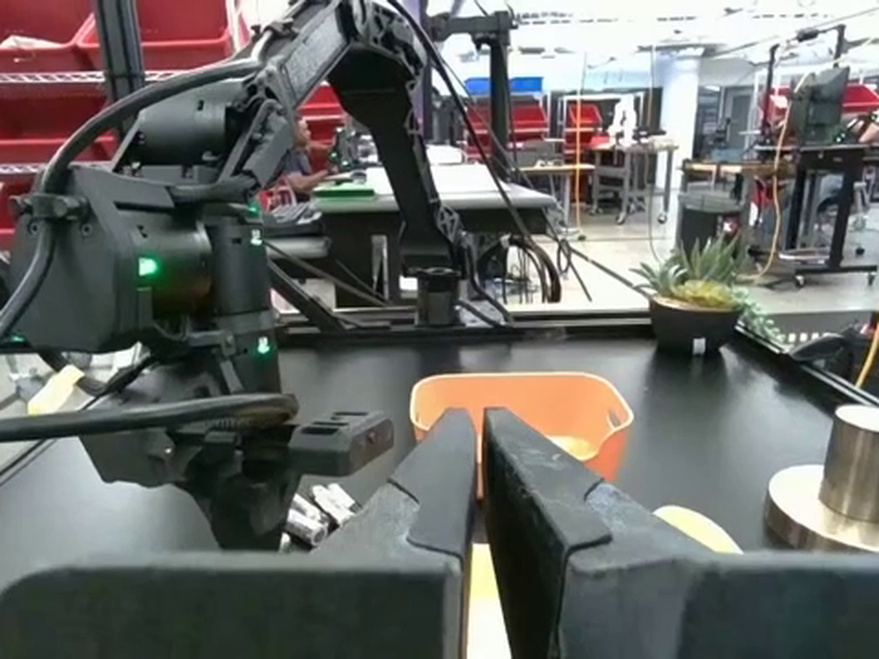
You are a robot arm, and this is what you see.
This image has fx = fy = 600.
range to the orange tray near (x=568, y=403) from gripper tips:
43 centimeters.
